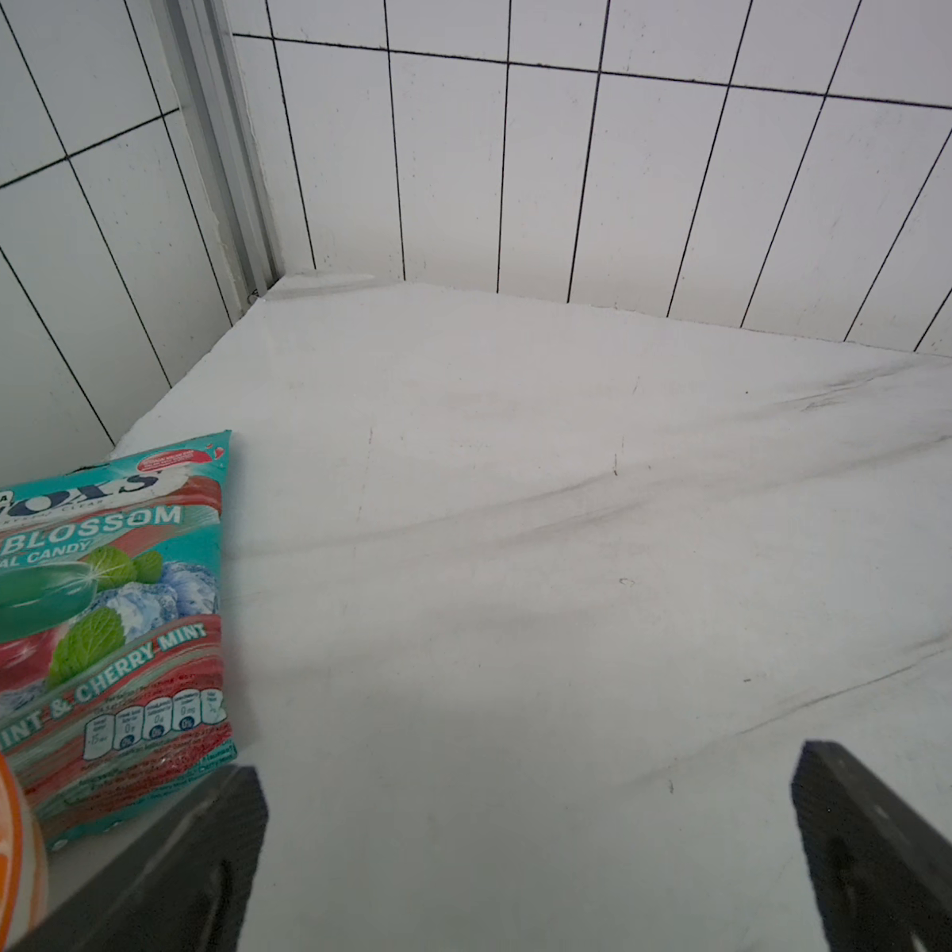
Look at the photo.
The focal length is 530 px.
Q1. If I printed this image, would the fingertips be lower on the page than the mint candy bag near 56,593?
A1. Yes

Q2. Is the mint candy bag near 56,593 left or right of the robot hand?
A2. Left

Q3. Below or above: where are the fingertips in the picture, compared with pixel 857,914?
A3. Above

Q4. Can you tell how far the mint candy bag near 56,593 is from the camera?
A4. Approximately 7.8 inches

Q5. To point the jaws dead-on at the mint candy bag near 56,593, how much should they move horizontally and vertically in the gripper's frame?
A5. 6.5 inches left / 1.5 inches down

